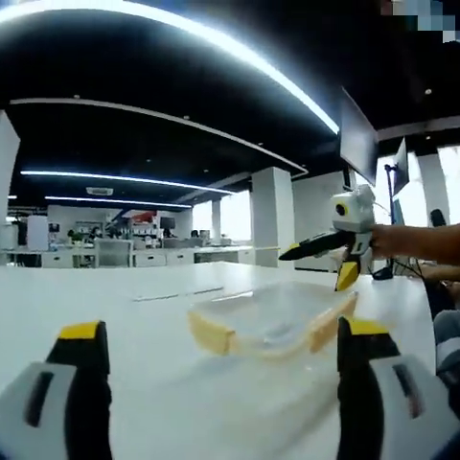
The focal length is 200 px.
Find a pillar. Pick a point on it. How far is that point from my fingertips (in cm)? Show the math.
Where the fingertips would meet: at (215, 307), depth ≈ 12.4 cm
Pillar: at (273, 195), depth ≈ 449.7 cm
Ahead = object depth - fingertip depth = 449.7 - 12.4 = 437.3 cm
Right of the fingertips ≈ 125.2 cm
Down from the fingertips ≈ -81.5 cm
Total distance = sqrt(ahead^2 + right^2 + down^2) = sqrt(437.3^2 + 125.2^2 + (-81.5)^2) = 462.1 cm
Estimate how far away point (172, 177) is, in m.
5.13
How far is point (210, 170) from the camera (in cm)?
490.7
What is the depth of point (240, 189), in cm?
612.0
